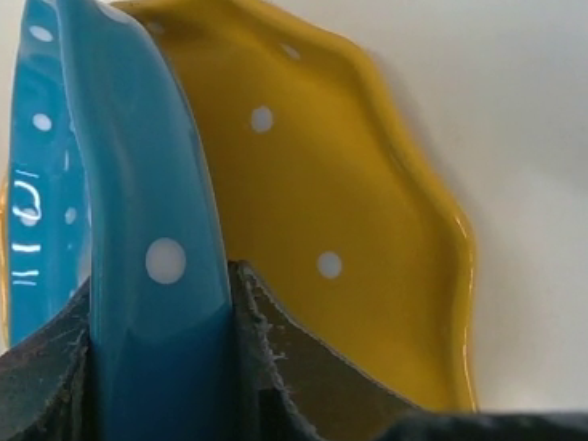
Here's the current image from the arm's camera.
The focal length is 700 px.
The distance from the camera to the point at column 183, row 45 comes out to 206 millimeters.
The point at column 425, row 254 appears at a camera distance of 184 millimeters.
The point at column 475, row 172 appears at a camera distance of 185 millimeters.
